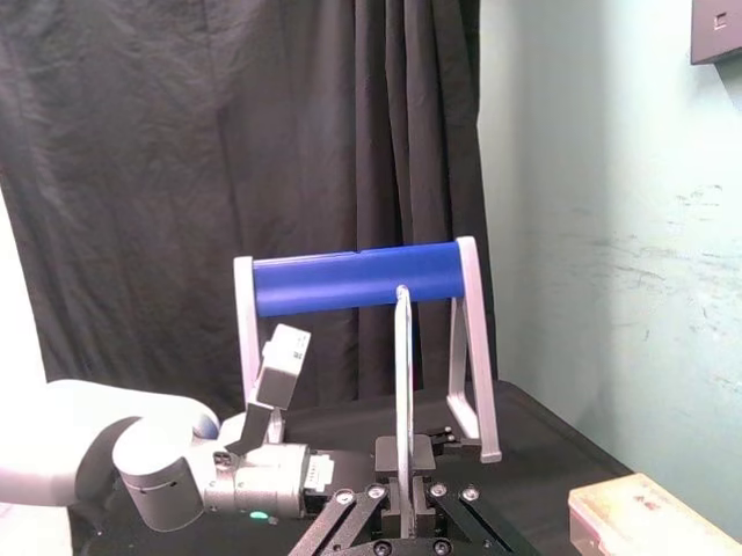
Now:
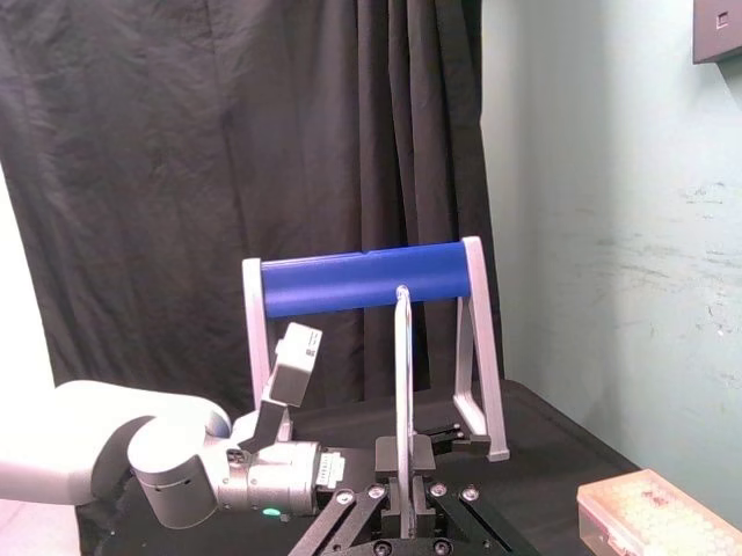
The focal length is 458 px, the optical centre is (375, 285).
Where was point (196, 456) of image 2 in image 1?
[182, 459]
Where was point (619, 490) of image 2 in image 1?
[611, 494]
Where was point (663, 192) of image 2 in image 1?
[660, 194]
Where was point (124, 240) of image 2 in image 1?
[118, 236]
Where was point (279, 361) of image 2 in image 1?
[266, 364]
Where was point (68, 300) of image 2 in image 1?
[61, 296]
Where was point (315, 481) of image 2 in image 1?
[303, 484]
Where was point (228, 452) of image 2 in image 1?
[215, 454]
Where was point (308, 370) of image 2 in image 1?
[296, 372]
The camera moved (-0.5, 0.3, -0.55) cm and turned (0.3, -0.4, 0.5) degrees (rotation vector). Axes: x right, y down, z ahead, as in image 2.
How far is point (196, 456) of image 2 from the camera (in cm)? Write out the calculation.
Same point in image 1: (182, 459)
Lens distortion: small
Without the rotation = (182, 459) rotated by (-0.3, 0.4, -0.5) degrees = (187, 463)
Parallax in x = 187 − 196 = -9 px, too small to triangulate
Estimated depth ≈ 35.5 cm
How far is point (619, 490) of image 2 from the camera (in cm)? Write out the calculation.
Same point in image 1: (611, 494)
Lens distortion: small
Without the rotation = (611, 494) rotated by (-0.3, 0.4, -0.5) degrees = (617, 496)
Parallax in y = 496 − 490 = 6 px, too small to triangulate
Estimated depth ≈ 42.2 cm
